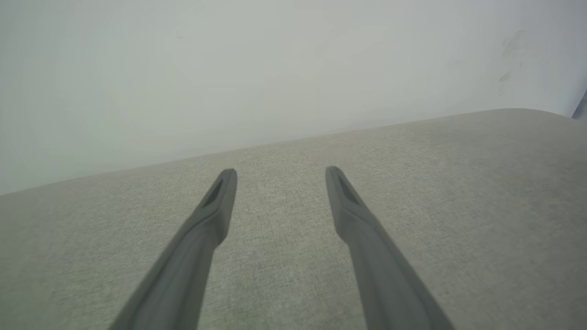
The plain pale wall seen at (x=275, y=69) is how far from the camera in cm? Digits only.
46.6
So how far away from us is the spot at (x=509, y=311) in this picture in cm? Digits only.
13.1
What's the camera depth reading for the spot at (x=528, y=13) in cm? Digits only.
55.6
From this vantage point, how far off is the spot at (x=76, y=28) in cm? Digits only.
35.5
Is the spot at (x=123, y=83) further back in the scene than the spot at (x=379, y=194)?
Yes
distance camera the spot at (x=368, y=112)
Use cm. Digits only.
57.3
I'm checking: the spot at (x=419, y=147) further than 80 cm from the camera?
No
